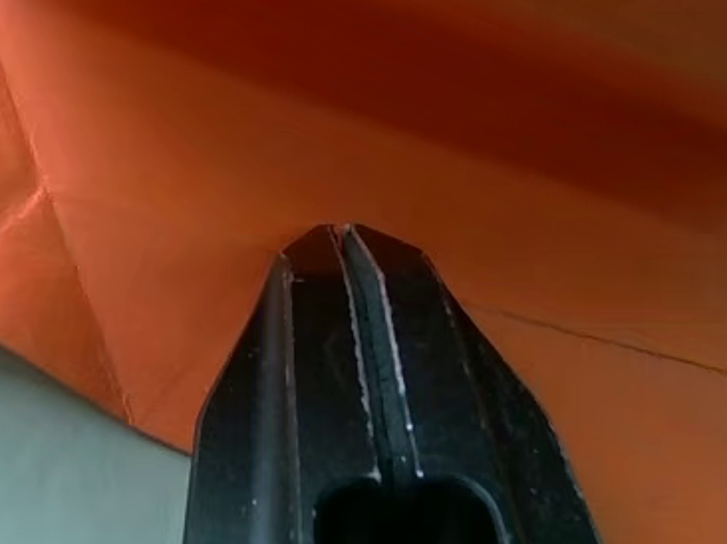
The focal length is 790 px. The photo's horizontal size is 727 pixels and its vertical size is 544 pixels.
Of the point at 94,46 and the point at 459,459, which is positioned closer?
the point at 459,459

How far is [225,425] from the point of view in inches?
2.55

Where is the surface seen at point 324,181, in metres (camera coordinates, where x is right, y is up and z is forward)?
(-0.005, 0.012, 0.103)

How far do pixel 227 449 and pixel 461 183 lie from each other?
0.059m

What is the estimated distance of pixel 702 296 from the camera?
11.6 centimetres

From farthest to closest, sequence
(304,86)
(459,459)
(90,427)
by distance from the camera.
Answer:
(304,86) > (90,427) > (459,459)

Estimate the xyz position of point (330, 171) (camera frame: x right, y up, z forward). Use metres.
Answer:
(-0.004, 0.013, 0.103)

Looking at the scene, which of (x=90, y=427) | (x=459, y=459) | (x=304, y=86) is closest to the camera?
(x=459, y=459)

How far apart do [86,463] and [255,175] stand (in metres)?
0.040

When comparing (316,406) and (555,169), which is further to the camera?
(555,169)

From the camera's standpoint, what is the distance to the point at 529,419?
0.068 meters

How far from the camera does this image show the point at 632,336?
0.109 m

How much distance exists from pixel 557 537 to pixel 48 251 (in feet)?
0.199

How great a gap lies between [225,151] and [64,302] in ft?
0.094

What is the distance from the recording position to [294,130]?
104mm

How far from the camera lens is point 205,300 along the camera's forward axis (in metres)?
0.090

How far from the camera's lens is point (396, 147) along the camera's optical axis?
108mm

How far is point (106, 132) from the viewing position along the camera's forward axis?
0.095 metres

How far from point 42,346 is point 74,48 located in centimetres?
4.1

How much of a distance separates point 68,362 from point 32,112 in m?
0.033

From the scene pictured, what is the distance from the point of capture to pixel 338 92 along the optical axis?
0.108 m

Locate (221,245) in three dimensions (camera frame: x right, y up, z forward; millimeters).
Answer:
(-17, 3, 94)

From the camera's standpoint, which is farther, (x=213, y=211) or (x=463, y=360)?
(x=213, y=211)
